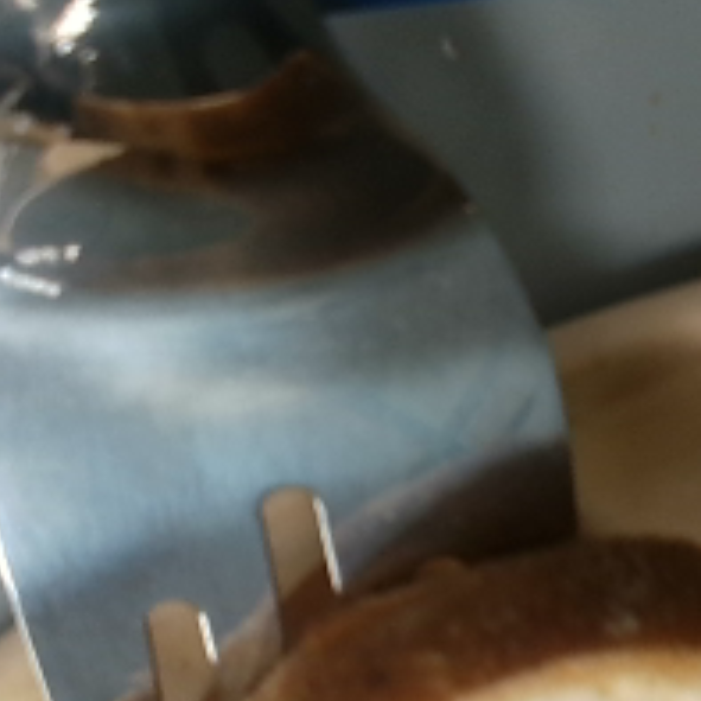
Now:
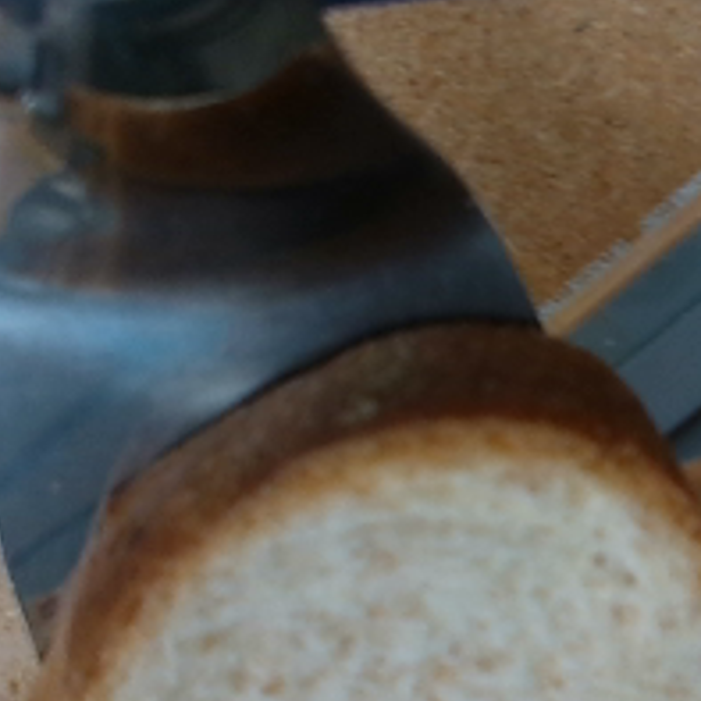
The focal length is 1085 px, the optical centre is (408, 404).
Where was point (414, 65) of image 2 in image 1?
out of view
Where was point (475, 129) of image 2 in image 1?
out of view
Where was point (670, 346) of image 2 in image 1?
out of view
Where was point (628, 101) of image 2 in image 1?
out of view
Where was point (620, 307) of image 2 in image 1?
out of view
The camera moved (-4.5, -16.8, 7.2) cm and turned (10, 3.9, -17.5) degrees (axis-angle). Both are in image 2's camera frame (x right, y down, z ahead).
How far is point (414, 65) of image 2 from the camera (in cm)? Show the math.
In image 1: out of view, so can't triangulate
Depth by eye ≈ 22.3 cm
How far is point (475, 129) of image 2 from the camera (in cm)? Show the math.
In image 1: out of view, so can't triangulate
Depth by eye ≈ 22.9 cm
